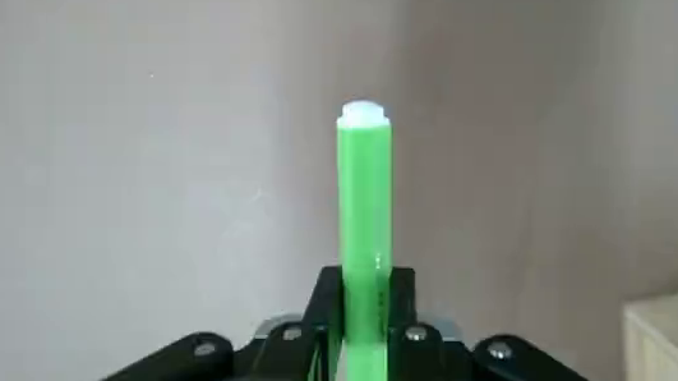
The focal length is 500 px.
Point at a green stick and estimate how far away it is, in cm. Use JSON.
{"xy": [364, 201], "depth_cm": 14.8}
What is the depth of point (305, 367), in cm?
9.9
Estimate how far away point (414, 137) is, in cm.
34.6
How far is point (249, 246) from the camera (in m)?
0.34
